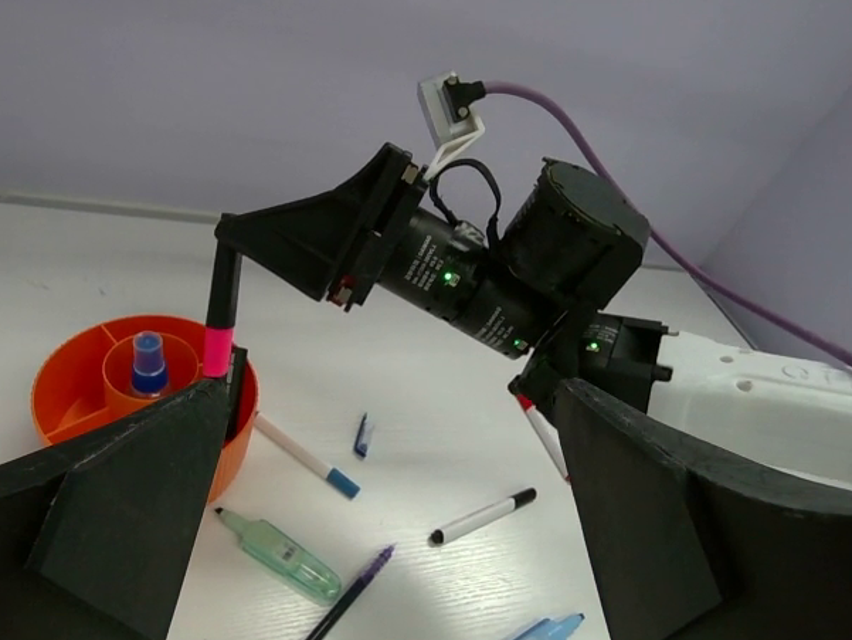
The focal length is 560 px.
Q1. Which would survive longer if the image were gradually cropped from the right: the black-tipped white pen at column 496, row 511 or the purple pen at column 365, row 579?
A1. The purple pen

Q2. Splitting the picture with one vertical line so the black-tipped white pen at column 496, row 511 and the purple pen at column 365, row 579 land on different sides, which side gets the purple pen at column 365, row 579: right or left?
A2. Left

